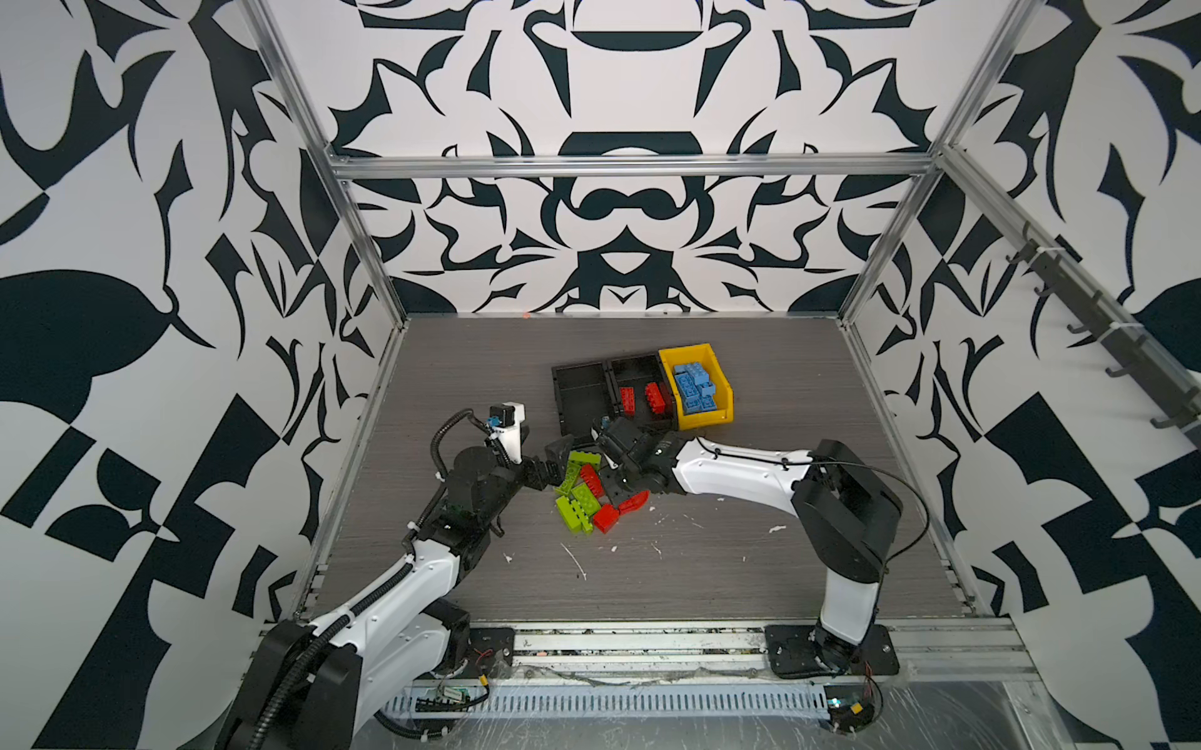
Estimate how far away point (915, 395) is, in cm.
103.1
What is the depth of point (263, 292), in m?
0.796
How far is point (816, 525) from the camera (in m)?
0.489
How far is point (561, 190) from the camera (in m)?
1.023
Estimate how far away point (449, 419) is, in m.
0.585
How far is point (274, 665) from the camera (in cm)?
41.7
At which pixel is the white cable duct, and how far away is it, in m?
(549, 701), 0.716 m
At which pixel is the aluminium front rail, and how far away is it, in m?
(516, 652), 0.764 m
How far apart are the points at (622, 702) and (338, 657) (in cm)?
46.6
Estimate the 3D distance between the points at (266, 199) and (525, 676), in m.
0.886
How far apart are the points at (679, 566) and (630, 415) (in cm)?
32.0
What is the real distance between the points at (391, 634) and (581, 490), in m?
0.463
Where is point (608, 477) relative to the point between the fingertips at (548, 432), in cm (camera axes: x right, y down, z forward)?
10.5, 7.5, -1.8
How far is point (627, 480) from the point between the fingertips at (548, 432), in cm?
16.6
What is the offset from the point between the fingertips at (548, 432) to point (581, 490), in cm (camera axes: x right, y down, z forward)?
5.4, 12.6, 9.6
